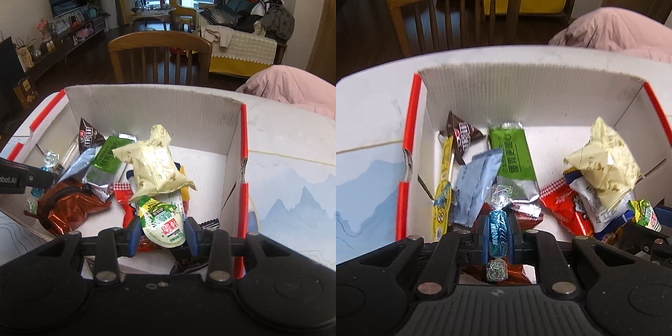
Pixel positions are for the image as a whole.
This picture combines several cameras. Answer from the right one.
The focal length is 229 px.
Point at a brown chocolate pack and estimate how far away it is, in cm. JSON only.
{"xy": [461, 137], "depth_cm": 26.8}
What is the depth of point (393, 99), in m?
0.334
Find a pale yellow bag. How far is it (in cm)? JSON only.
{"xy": [606, 161], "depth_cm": 18.6}
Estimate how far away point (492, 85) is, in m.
0.247
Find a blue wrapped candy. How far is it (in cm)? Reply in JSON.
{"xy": [498, 232], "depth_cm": 13.1}
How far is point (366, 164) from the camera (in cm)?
28.3
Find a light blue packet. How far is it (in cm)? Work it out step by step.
Location: (478, 183)
Edge pixels: (456, 223), (487, 150)
Span in pixels = sqrt((487 - 456)**2 + (223 - 150)**2) = 79 px
Physical span ~ 8.6 cm
Depth = focal length * physical span / span in pixels = 229 * 8.6 / 79 = 24.9 cm
